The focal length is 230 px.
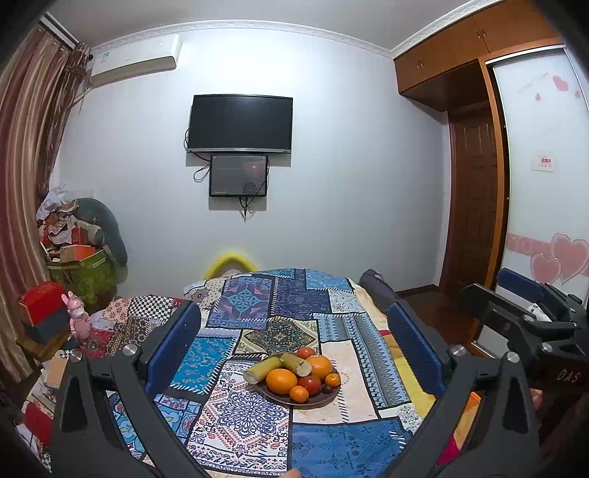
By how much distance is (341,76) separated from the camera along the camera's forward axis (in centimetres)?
154.3

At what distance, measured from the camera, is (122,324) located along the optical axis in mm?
767

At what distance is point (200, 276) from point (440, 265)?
2381 millimetres

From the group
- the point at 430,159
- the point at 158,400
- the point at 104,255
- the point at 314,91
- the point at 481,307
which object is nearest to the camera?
the point at 481,307

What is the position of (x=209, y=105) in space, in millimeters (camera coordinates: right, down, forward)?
(-599, -917, 1304)

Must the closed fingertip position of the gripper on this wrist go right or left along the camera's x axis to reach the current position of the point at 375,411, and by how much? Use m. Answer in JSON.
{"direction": "right", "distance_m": 0.160}

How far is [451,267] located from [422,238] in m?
0.49

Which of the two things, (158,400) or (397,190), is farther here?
(397,190)

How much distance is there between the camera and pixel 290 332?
621mm

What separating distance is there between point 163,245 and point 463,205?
2.71 m

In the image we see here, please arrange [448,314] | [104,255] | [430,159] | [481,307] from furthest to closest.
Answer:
[430,159] → [448,314] → [104,255] → [481,307]

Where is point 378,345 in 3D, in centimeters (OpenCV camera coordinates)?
(22.1, 29.0, 52.8)

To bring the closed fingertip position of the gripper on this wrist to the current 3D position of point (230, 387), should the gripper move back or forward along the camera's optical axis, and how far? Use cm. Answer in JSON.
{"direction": "forward", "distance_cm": 26.1}

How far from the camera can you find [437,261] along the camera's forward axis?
7.093 feet

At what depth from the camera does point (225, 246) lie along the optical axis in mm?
1588

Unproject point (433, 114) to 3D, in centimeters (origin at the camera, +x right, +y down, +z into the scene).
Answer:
(147.6, -131.4, 183.9)

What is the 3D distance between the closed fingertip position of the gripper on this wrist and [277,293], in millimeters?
706

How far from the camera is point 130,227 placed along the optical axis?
4.482 feet

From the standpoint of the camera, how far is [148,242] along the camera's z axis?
1.43m

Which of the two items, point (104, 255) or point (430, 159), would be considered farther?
point (430, 159)

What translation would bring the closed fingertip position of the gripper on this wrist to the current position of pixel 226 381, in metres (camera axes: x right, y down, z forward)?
(-0.153, 0.284, 0.278)

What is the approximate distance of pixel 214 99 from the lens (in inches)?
51.34

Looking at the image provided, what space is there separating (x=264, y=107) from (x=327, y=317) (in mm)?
1409

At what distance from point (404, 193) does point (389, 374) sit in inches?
71.06

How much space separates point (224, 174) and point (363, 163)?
108.8 centimetres

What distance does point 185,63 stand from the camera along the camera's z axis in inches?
48.09

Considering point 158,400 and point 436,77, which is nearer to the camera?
point 158,400
